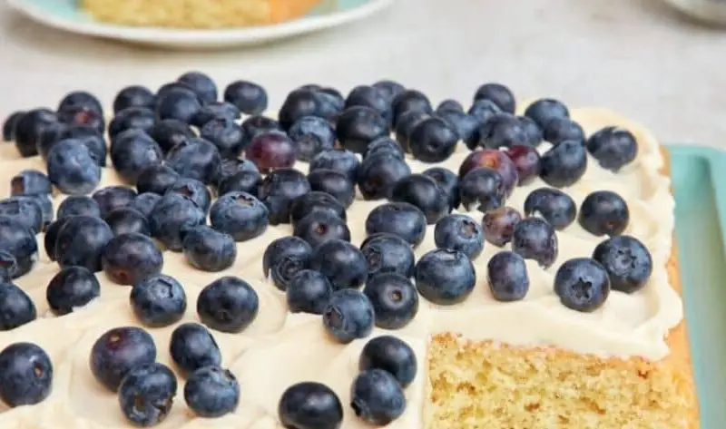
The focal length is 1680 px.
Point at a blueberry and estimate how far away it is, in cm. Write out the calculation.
Location: (121, 355)
Endpoints: (93, 375), (148, 334)
Apparent span = √((148 − 93)² + (375 − 334)²) = 69 px
True span ≈ 1.6 cm
Distance = focal length × true span / apparent span = 1680 × 1.6 / 69 = 39.0 cm
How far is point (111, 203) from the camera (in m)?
0.466
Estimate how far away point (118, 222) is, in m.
0.447
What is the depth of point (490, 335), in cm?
42.7
